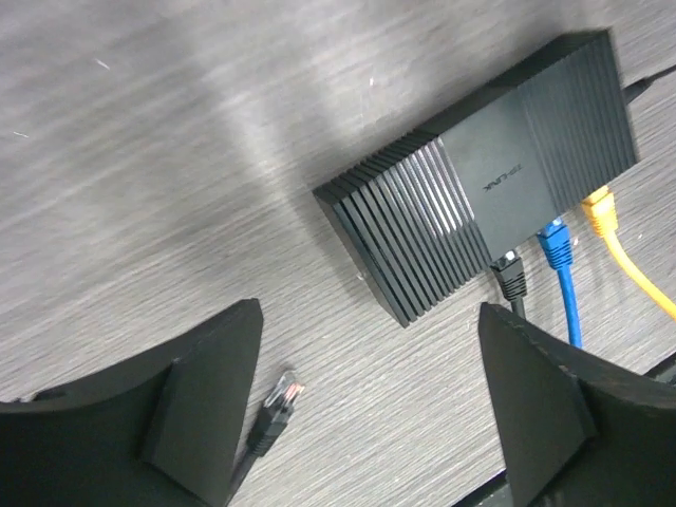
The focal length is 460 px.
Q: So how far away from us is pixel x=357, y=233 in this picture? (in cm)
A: 18.0
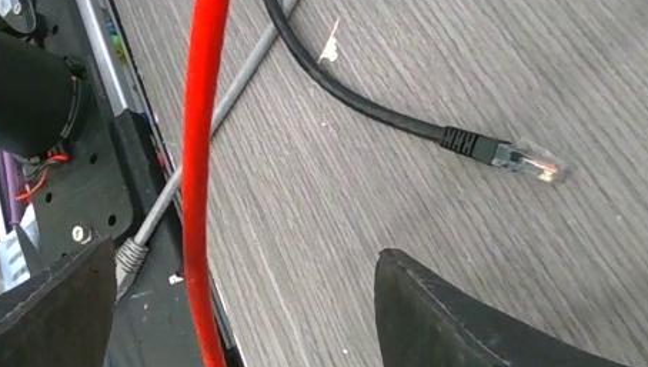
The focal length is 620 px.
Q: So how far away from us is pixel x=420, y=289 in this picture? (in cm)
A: 11.3
